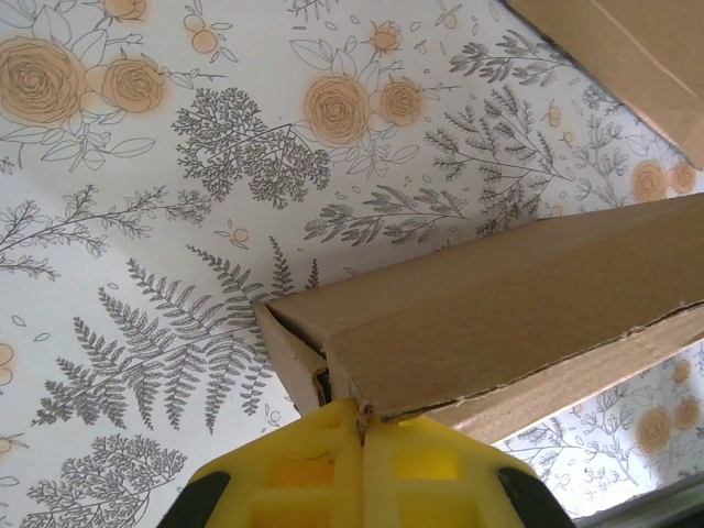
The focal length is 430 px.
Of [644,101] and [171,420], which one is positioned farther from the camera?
[644,101]

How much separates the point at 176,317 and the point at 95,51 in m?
0.137

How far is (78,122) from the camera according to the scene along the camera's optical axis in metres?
0.205

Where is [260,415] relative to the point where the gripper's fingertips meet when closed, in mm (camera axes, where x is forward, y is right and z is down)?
(148, -56, 51)

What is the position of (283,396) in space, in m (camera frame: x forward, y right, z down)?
(0.246, -0.042, 0.076)

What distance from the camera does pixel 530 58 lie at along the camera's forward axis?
293 millimetres

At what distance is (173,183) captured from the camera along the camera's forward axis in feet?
0.725

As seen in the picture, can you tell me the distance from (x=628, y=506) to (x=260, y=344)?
0.335 meters

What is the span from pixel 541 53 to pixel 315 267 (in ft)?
0.718

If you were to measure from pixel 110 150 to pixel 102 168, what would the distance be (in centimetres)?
1.0

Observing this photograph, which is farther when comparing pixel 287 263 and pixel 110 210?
pixel 287 263

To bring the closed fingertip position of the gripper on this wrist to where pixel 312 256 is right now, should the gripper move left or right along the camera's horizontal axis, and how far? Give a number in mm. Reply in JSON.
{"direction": "left", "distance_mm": 27}

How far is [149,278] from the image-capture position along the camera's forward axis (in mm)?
219

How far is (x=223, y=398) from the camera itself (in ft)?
0.770

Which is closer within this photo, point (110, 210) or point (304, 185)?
point (110, 210)

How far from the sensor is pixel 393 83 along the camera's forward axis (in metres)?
0.259

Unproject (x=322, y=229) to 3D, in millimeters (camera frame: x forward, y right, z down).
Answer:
(249, -19, -20)

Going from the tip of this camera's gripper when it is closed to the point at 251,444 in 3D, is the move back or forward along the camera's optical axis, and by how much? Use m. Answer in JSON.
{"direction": "back", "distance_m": 0.022}

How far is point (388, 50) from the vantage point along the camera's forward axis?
25.7cm

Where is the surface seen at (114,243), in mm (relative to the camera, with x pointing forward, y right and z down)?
(213, -121, -11)

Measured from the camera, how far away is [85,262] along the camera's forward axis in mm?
209

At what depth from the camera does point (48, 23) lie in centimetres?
19.9

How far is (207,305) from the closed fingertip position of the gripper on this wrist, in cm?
15.9

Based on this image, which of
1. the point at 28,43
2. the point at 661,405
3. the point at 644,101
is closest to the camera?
the point at 28,43

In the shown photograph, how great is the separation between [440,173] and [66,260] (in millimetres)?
213

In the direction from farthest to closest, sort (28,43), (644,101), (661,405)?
(661,405)
(644,101)
(28,43)

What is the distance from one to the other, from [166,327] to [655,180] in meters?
0.372
